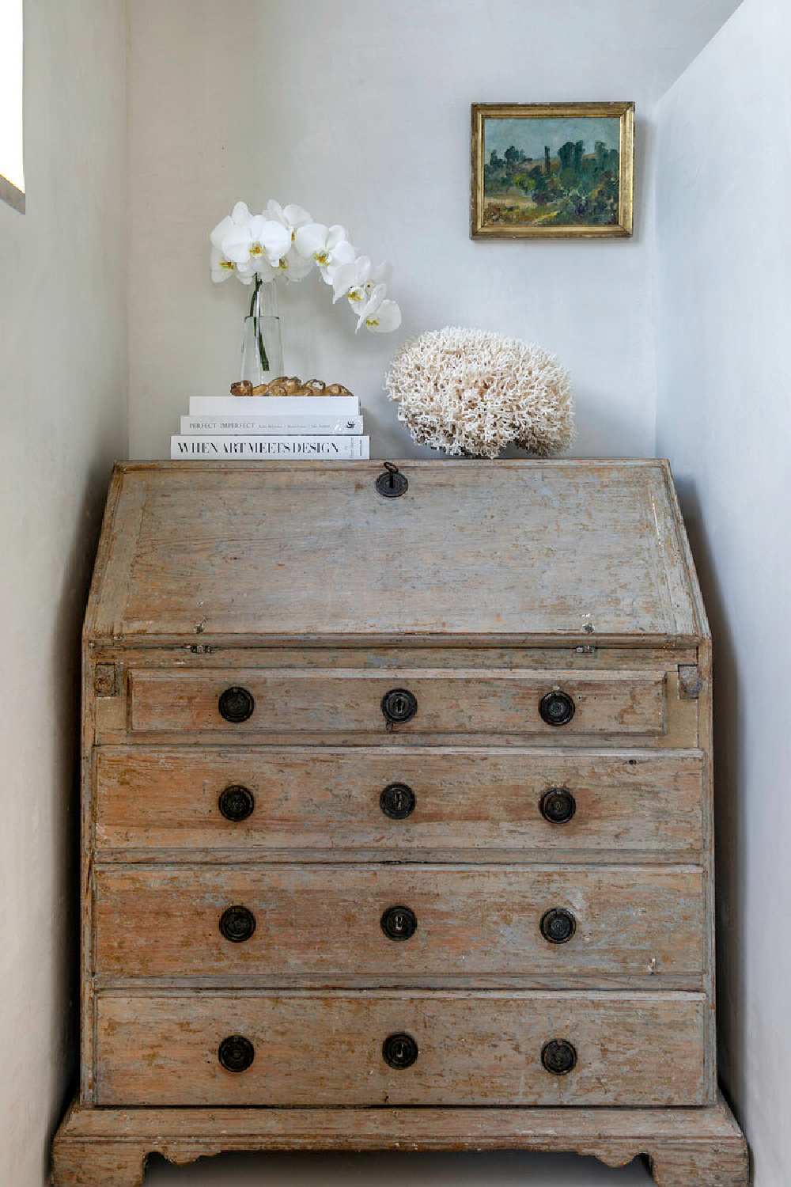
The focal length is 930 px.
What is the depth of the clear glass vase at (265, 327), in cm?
197.6
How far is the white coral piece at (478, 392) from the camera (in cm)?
178.4
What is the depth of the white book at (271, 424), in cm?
180.1
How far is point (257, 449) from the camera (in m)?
1.796
